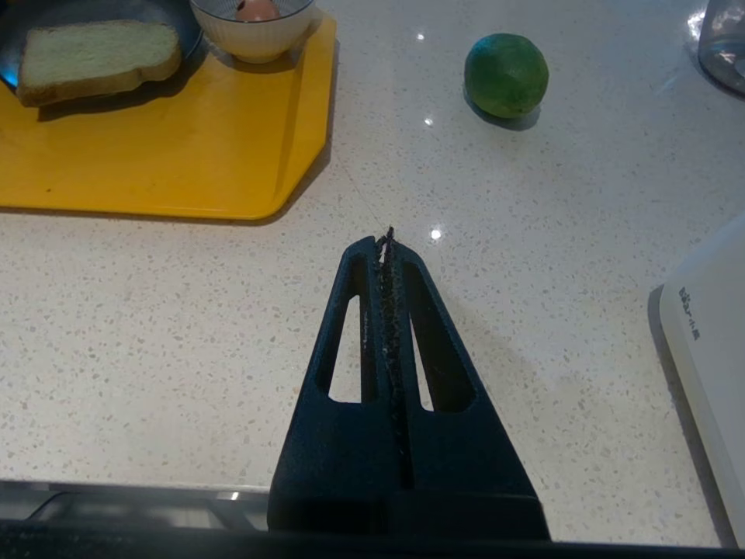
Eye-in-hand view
If the camera were level and pointing due south, would the lime be toward the east or west?
west
Suppose you trimmed away the left half of the picture. Would most of the lime remain?
yes
